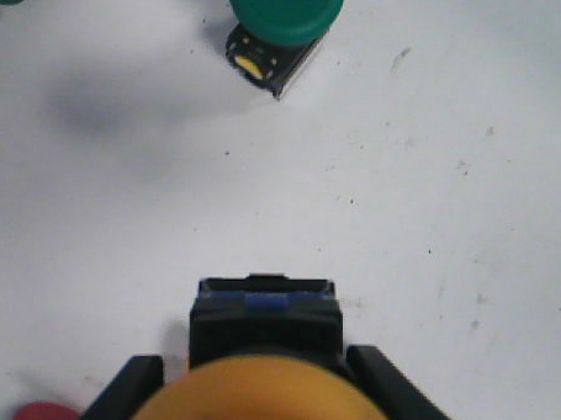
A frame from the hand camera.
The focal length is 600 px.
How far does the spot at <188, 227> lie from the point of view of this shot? Roughly 10.6 inches
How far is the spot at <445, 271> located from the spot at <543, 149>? Roughly 2.8 inches
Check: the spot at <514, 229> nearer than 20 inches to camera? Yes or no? Yes
